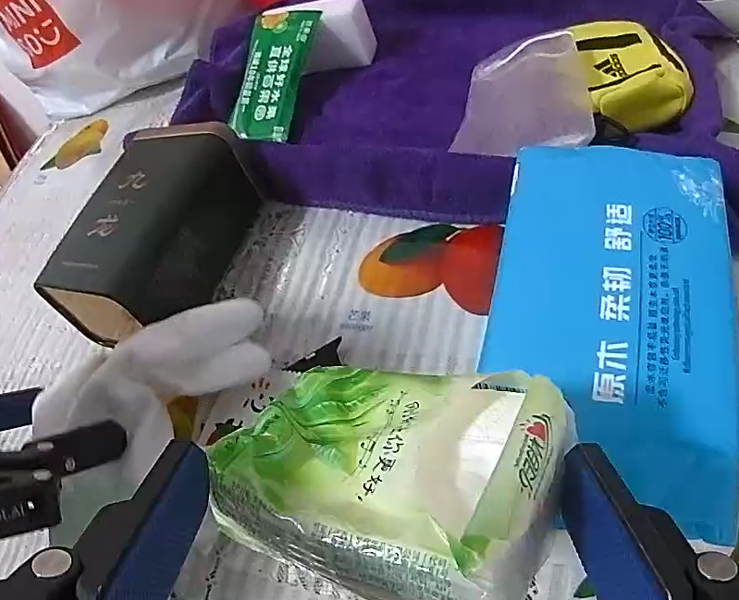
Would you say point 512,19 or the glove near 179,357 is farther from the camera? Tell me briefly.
Point 512,19 is the farther one.

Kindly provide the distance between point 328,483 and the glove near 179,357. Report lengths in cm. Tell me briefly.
The distance is about 14.0 cm.

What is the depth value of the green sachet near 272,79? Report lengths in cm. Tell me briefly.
36.9 cm or so.

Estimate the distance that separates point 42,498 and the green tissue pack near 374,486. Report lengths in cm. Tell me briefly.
I'd say 12.9 cm.

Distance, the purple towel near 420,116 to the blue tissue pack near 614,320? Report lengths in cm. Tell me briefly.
About 21.8 cm, straight-line.

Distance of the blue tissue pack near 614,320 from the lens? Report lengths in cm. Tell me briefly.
It's 16.6 cm away.

